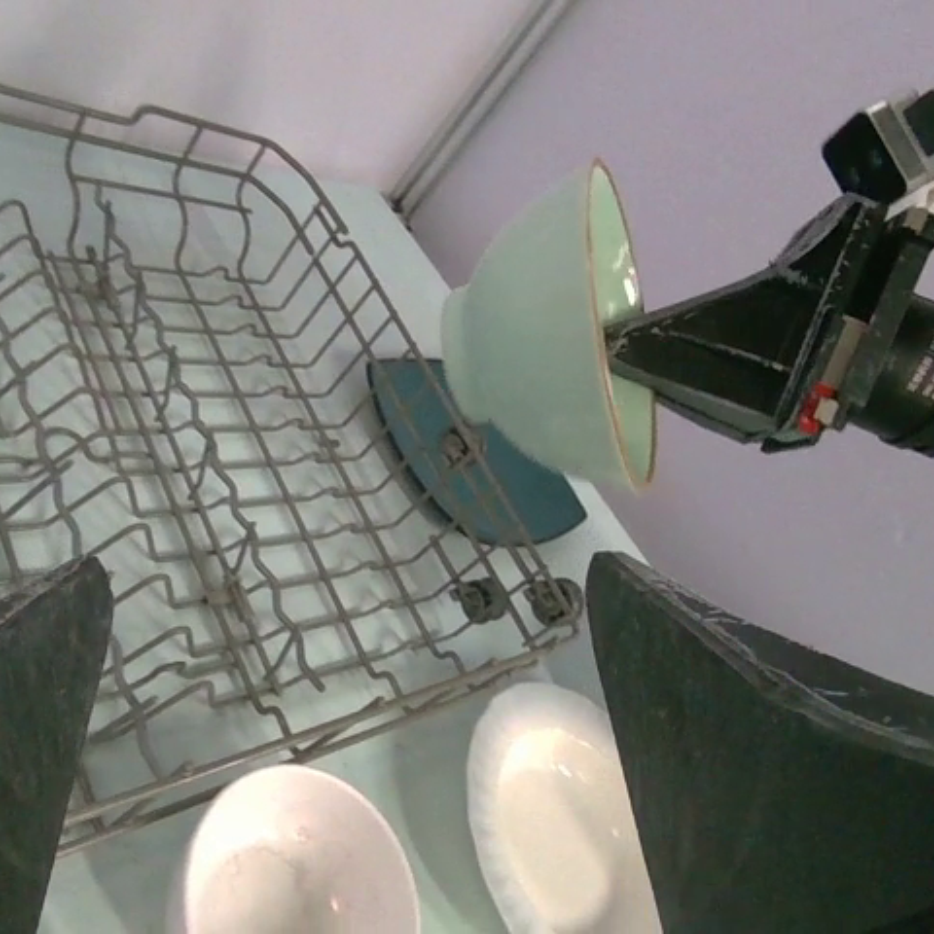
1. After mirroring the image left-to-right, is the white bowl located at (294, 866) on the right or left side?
Right
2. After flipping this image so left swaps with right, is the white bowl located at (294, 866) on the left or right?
Right
